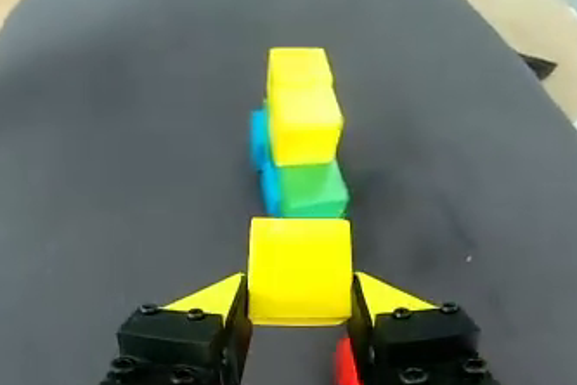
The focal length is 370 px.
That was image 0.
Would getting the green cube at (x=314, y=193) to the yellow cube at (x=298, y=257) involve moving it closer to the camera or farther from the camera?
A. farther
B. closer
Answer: B. closer
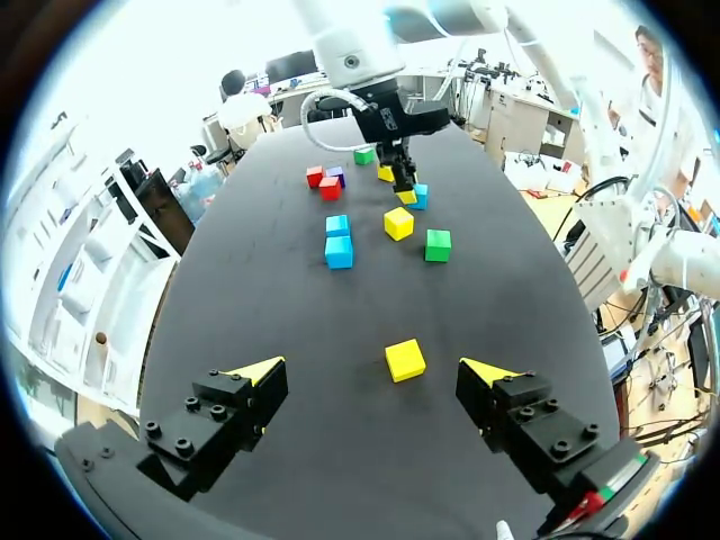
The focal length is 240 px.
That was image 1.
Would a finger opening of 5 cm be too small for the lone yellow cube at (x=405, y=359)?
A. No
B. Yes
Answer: A. No
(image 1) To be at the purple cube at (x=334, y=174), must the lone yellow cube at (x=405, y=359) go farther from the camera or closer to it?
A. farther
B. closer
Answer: A. farther
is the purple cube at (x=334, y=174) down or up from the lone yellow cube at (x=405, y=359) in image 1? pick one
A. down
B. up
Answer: B. up
